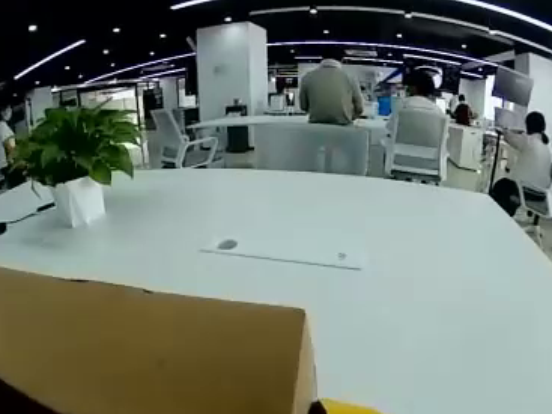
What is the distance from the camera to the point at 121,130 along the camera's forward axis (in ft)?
2.367

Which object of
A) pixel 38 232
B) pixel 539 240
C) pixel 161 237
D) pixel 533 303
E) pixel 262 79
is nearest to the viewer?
pixel 533 303

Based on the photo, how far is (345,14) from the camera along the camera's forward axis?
4.911m

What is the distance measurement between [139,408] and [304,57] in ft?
22.719

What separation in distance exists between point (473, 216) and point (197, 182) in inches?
33.62

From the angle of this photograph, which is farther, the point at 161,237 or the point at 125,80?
the point at 125,80

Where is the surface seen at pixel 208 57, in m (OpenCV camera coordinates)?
(-1.186, -2.745, 5.232)

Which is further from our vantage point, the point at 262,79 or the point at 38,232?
the point at 262,79

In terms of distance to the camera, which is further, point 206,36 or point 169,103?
point 169,103

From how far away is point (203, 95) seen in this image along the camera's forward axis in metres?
5.471

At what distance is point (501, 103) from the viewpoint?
2.749 meters

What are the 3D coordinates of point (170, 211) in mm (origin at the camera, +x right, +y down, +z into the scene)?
(-271, 6, 792)

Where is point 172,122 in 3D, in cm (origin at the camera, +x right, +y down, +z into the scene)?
(-87.7, -74.9, 257.4)

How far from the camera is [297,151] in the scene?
1356 millimetres

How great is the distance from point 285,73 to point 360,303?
648.4 cm

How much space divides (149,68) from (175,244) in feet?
22.242

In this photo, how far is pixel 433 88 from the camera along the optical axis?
252.5 centimetres

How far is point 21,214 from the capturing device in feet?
2.945

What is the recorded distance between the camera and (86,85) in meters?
5.937

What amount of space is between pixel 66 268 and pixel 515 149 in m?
3.298

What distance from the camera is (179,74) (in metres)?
6.051

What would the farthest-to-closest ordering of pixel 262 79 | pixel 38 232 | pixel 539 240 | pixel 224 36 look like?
pixel 262 79
pixel 224 36
pixel 539 240
pixel 38 232

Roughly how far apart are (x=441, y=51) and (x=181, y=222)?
6.710 metres
